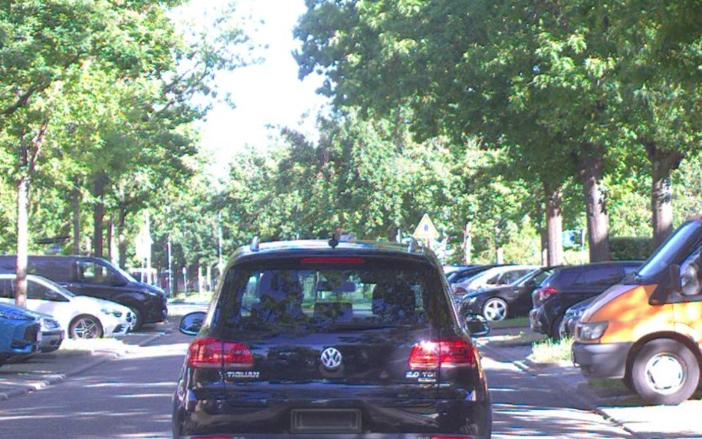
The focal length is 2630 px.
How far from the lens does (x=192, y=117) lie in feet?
251

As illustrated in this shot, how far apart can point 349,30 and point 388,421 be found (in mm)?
50830

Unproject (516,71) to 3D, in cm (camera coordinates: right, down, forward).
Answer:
(370, -329, 5895)

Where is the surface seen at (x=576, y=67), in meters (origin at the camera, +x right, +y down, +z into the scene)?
(4.30, -2.87, 49.96)

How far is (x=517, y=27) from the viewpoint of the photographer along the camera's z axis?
165 feet

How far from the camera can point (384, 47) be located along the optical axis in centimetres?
5930

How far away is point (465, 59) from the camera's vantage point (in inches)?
2062

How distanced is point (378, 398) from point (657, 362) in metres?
13.6

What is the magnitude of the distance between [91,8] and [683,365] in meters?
19.4

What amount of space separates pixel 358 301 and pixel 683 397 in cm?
1307

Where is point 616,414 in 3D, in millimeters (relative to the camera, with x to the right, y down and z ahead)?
(2555, 1864, 25163)

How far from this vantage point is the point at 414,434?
14031 millimetres

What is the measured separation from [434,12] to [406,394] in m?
41.1

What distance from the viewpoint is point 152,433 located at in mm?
22963

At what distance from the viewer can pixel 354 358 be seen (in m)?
14.1

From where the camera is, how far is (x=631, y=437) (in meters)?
22.0

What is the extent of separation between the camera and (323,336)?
14.2 metres

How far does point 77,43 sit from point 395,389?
3309 cm
